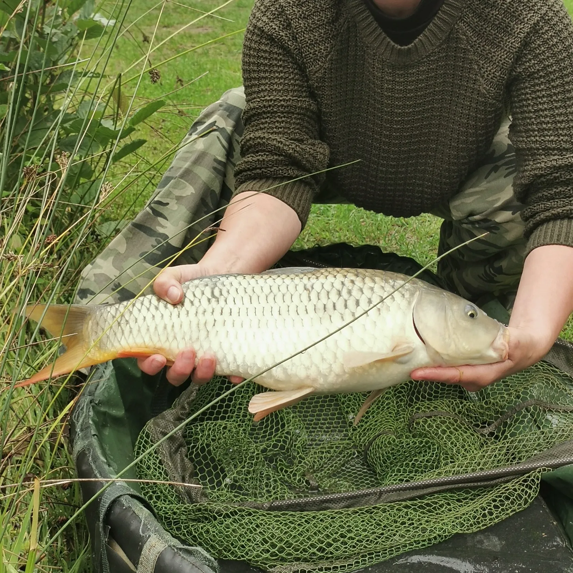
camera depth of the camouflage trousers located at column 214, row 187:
1.45 m.
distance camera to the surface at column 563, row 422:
1.30 m.
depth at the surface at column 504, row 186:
1.41 m.
